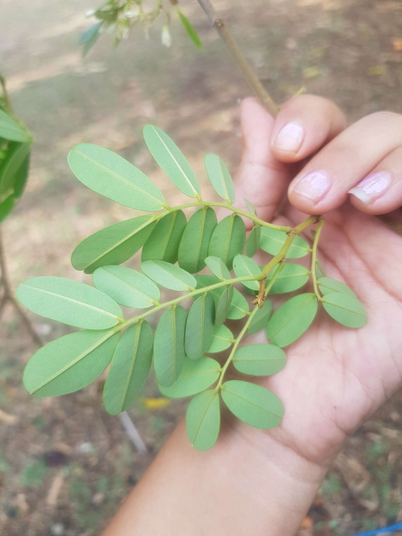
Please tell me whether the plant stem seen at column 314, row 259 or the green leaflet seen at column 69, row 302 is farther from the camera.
the plant stem
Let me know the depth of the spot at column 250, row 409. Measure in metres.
0.185 m
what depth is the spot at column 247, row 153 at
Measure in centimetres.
26.5 cm
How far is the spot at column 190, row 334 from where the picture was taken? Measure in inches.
6.7 in
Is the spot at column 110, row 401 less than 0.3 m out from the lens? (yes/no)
yes
